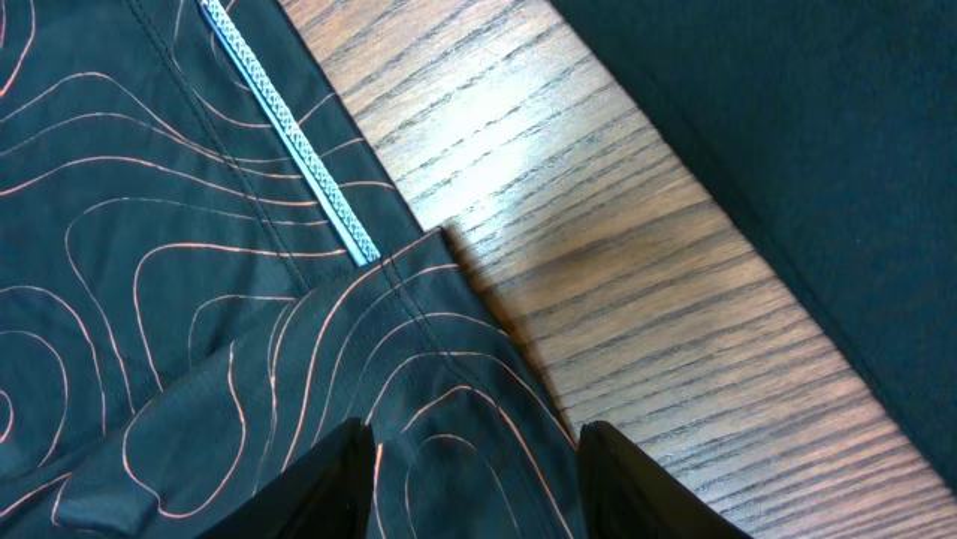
how far left-right is the dark garment at <793, 90> relative to the hand Answer: 8.1 cm right
Would lining up on the cloth at <204, 337> mean heading right? Answer: nope
Measure how far the dark garment at <793, 90> sits above or below the gripper's centerline in the wrist view. Answer: 6.1 cm up
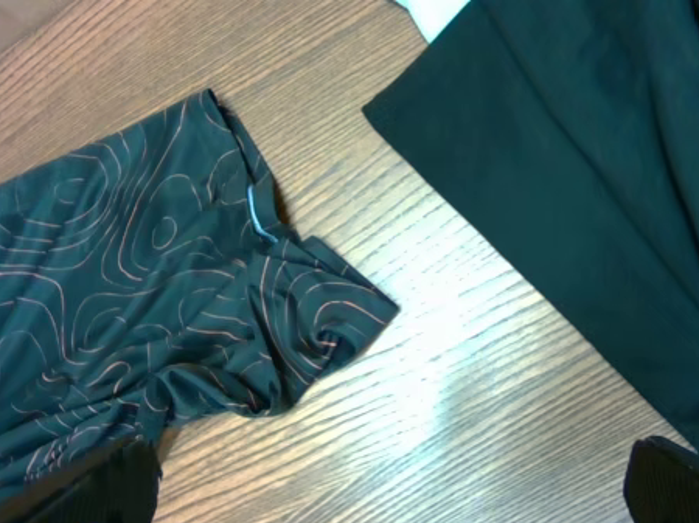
how far left-right is the cloth at <121, 308> relative to the hand Answer: 20.2 cm left
Would lining up on the dark garment at <650, 137> mean heading right? Answer: yep
Measure how far the dark garment at <650, 137> sits above or below the gripper's centerline in the wrist view. Answer: 2.5 cm up
